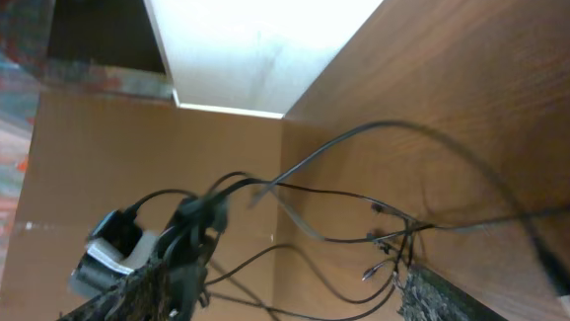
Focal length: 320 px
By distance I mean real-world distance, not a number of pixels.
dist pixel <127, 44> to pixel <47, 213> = 57.2 cm
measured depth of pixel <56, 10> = 102.0 cm
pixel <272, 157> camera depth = 111.1 cm
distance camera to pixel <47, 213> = 94.0 cm
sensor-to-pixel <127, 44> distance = 104.6 cm
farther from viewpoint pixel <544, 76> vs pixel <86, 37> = pixel <86, 37>
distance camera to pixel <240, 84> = 87.9 cm
